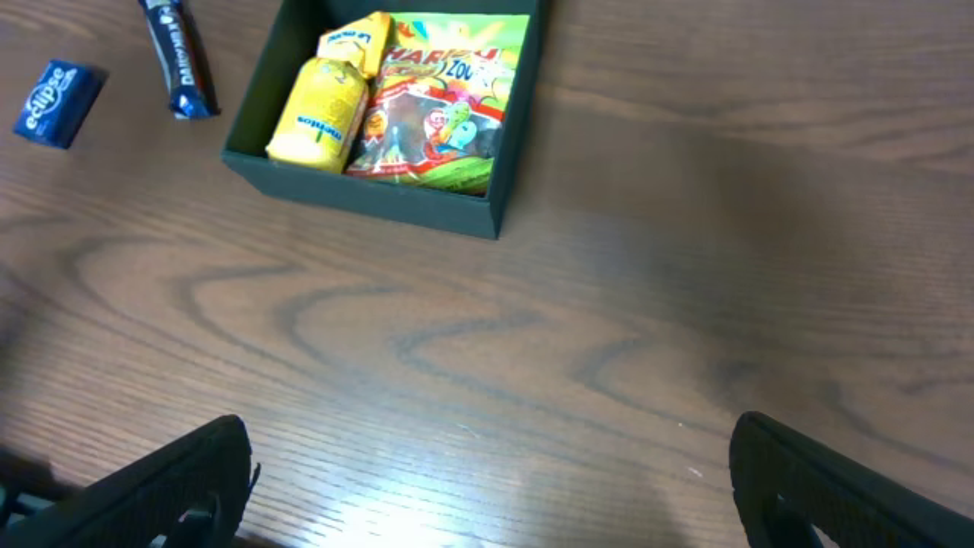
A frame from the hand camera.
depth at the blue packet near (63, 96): 44 centimeters.
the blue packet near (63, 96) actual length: 8 centimeters.
